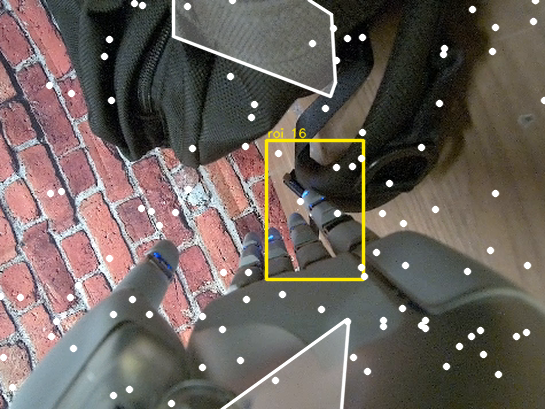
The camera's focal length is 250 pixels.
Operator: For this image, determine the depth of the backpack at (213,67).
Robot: 3.9 in
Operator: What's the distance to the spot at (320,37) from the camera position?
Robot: 2.9 in
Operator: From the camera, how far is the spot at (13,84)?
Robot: 19.4 in
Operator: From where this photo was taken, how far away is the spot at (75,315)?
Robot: 19.3 in
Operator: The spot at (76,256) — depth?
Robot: 19.6 in
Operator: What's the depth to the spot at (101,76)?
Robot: 5.1 in
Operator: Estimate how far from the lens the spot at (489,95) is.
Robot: 4.5 in
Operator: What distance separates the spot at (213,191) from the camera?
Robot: 21.6 in
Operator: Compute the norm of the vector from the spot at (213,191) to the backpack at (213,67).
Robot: 18.1 in
